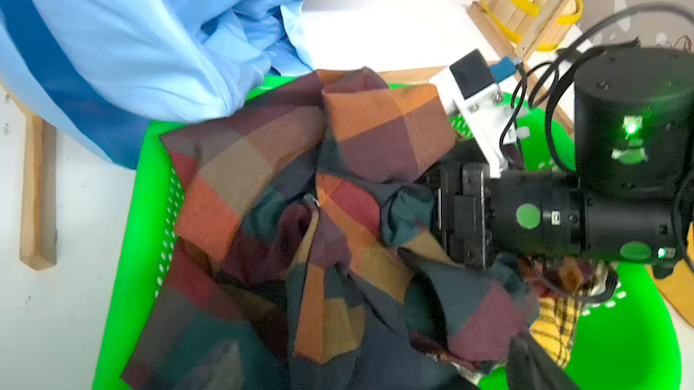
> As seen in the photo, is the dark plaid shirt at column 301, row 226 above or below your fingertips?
above
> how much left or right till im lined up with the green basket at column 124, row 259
left by 13.7 centimetres
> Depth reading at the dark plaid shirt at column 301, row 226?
~23.0 centimetres
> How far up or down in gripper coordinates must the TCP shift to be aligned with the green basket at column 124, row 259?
down by 5.5 centimetres
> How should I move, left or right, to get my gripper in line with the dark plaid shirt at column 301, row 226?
left
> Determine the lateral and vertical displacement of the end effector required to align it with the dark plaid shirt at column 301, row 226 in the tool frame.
left by 4.2 centimetres; down by 5.6 centimetres
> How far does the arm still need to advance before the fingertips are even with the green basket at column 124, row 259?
~9.3 centimetres
